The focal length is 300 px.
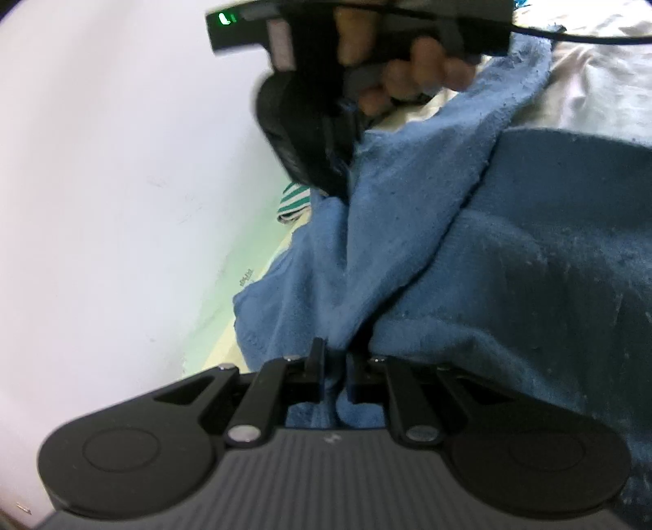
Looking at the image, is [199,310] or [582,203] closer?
[582,203]

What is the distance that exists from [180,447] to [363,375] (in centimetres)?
6.5

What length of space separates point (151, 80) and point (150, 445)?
64.5cm

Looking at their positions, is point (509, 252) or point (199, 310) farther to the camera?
point (199, 310)

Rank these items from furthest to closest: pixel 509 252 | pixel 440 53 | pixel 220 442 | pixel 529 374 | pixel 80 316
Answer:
pixel 80 316 → pixel 440 53 → pixel 509 252 → pixel 529 374 → pixel 220 442

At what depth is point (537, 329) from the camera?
0.291 ft

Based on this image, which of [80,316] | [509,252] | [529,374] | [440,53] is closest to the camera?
[529,374]

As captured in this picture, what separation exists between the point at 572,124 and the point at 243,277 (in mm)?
462

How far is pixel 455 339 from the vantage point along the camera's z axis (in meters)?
0.11

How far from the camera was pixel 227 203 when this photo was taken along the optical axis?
1.875ft

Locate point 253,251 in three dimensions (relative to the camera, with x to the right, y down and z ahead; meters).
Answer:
(-0.138, -0.029, 0.495)

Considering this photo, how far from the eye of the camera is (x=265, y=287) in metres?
0.26

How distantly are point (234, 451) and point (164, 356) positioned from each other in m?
0.68

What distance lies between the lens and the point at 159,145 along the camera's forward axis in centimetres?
48.0

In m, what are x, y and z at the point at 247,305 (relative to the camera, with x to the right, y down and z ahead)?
(-0.079, 0.033, 0.263)

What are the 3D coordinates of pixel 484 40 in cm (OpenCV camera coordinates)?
(7.9, -12.2, 11.3)

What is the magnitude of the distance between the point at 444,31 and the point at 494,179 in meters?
0.09

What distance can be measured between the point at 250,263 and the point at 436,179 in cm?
38.9

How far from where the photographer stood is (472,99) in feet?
0.66

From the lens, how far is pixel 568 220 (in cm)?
9.0

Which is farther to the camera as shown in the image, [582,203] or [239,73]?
[239,73]

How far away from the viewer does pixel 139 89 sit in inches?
16.72

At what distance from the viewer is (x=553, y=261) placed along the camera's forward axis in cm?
8.9
